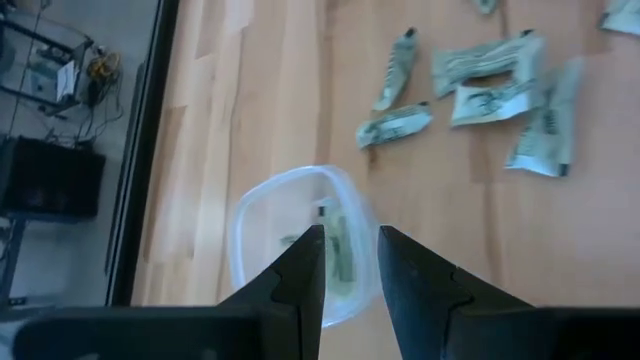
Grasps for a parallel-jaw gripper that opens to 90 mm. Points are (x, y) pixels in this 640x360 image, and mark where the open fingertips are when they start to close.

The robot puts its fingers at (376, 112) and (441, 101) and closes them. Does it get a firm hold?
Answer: No

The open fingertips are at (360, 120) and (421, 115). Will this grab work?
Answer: No

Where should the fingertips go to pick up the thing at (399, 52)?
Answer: [[378, 73], [426, 81]]

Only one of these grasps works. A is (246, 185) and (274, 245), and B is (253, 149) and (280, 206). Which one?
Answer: A

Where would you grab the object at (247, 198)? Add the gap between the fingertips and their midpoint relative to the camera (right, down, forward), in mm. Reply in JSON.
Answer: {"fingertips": [[242, 176], [287, 238]], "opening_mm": 72, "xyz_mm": [-47, 17, 255]}

